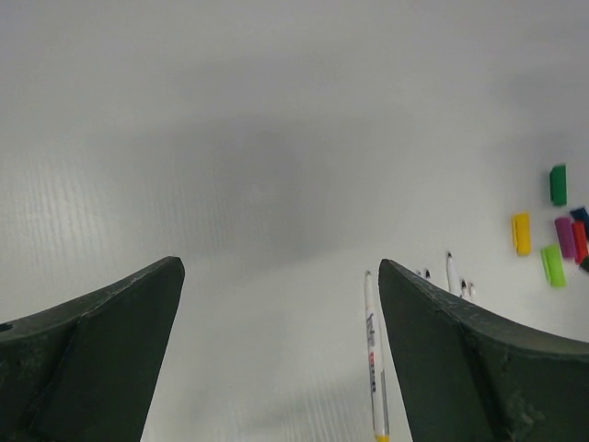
Within the frame, could more equal-width items be lined up side by side to the left of the yellow pen cap at pixel (520, 220) than to its right?
Answer:
Yes.
Were the photo reflected across its vertical midline, where would the yellow pen cap at pixel (520, 220) end up, left or right?
Answer:
Left.
